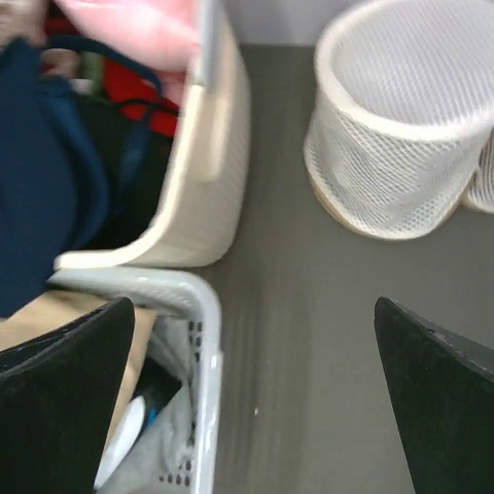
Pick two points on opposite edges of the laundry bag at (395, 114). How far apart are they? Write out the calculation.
Physical size ≈ 13.0 cm
Edges: (316, 105), (493, 126)
Size in pixels = sqrt((493 - 316)^2 + (126 - 105)^2) = 178 px
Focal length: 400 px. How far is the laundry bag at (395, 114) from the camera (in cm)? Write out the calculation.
Distance from the camera = focal length * physical size / size in pixels = 400 * 13.0 / 178 = 29.2 cm
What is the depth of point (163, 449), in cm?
38.3
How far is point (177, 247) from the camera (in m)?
0.300
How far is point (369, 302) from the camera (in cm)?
40.4
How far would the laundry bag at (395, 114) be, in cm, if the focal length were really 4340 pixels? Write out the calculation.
Distance from the camera = focal length * physical size / size in pixels = 4340 * 13.0 / 178 = 317.0 cm
